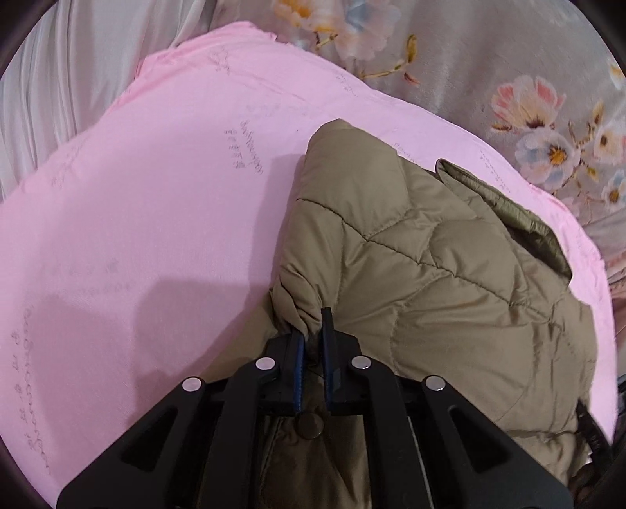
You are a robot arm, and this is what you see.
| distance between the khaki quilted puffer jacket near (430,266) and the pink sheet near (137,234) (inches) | 7.1 |
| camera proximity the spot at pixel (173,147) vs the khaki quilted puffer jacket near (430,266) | khaki quilted puffer jacket near (430,266) |
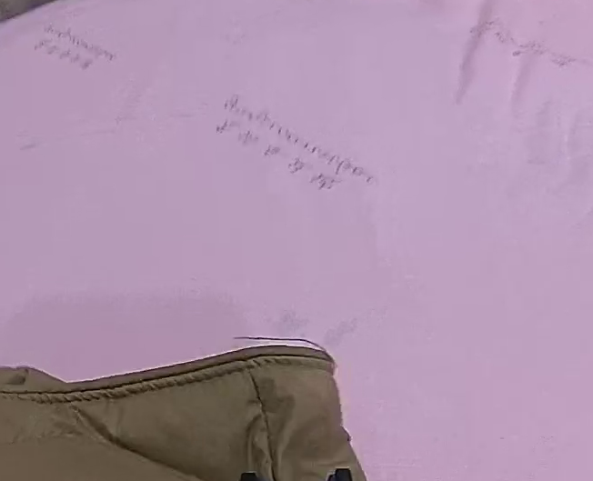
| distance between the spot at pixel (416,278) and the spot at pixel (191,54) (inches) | 10.1 |
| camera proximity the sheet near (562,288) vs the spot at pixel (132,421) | spot at pixel (132,421) |
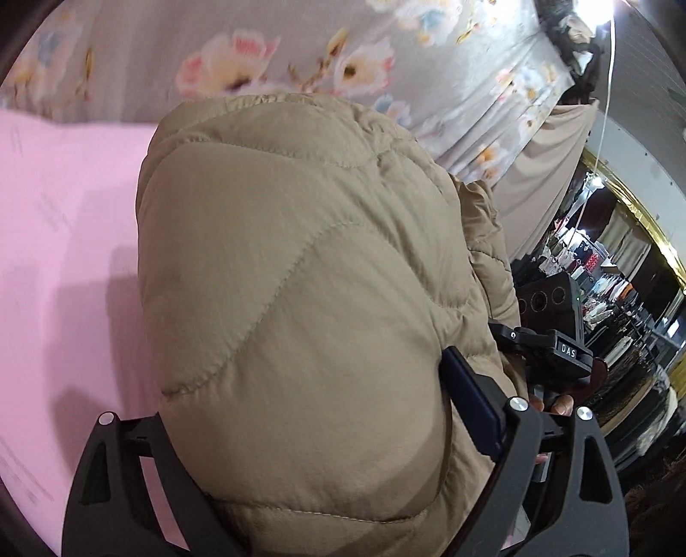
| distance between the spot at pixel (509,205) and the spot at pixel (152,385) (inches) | 48.9 |
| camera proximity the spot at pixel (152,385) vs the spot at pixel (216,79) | spot at pixel (152,385) |
